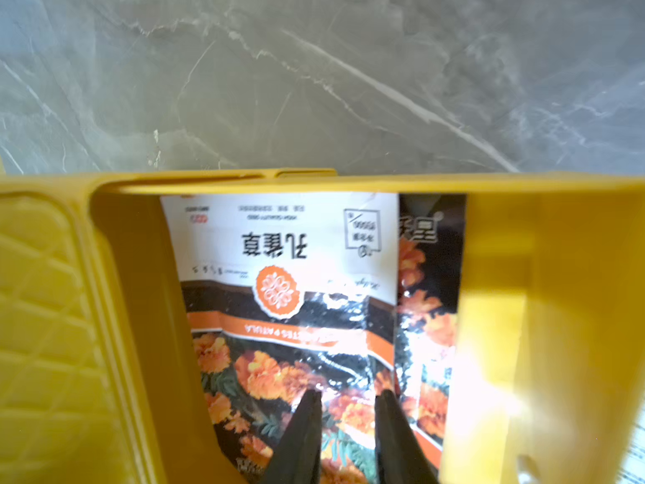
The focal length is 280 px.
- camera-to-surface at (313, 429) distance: 83mm
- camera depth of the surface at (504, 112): 149mm
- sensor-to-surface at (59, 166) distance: 381mm
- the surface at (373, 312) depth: 132mm
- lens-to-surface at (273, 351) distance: 155mm
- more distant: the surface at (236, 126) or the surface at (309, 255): the surface at (236, 126)
